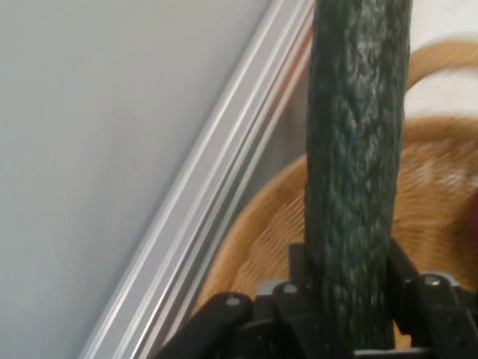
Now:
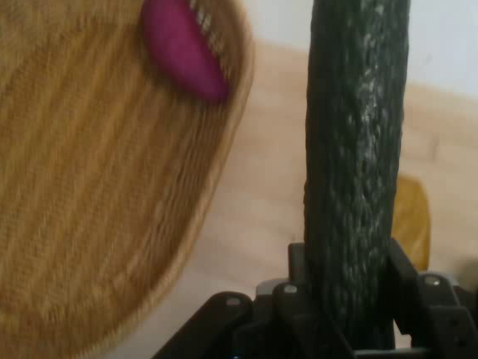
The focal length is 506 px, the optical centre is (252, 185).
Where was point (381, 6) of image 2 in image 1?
moved
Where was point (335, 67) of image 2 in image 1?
moved
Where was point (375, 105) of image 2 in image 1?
moved
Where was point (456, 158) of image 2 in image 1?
out of view
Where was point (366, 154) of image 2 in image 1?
moved
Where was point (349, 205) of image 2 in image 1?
moved
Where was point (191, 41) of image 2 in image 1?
out of view
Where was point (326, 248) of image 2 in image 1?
moved
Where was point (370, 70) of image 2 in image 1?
moved
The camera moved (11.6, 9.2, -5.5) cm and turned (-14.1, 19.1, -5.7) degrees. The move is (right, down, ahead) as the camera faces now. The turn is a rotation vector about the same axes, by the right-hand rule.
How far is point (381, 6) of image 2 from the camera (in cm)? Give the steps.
Same point in image 1: it moved, so can't triangulate
Depth ≈ 13.6 cm
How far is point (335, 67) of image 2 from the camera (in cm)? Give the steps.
Same point in image 1: it moved, so can't triangulate
Depth ≈ 14.1 cm
